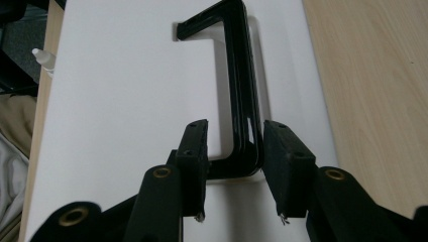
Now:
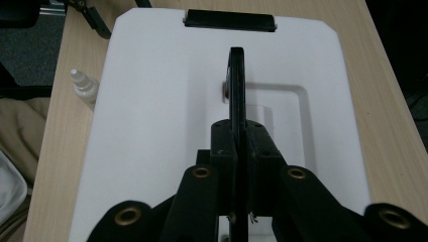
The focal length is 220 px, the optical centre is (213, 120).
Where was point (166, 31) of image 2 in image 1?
out of view
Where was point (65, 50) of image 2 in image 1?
[50, 37]
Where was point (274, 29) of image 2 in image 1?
out of view
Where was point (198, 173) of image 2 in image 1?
on the gripper
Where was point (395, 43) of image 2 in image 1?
out of view
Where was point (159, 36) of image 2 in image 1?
out of view
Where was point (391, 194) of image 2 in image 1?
out of view
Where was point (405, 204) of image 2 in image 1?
out of view
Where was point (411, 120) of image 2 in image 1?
out of view
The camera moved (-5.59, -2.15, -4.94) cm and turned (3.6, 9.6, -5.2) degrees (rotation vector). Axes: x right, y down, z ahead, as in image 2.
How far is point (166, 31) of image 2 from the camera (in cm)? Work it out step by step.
Match in image 1: out of view, so can't triangulate
Depth by eye ≈ 13.9 cm
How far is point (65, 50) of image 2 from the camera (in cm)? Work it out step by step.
Match in image 1: (50, 37)
Lens distortion: small
Corrected for the turn = (50, 37) rotated by (-3.6, -9.6, 5.2) degrees = (-1, 23)
Parallax in x = -1 - 65 = -66 px
Pixels from centre = -1 - 213 = -214 px
Depth = (focal length × move right - pixels from centre × move ahead) / parallax = (220 × (-5.59) - (-214) × (-4.94)) / (-66) = (-1229.8 - 1057.16) / (-66) = -2286.96 / (-66) = 34.7 cm
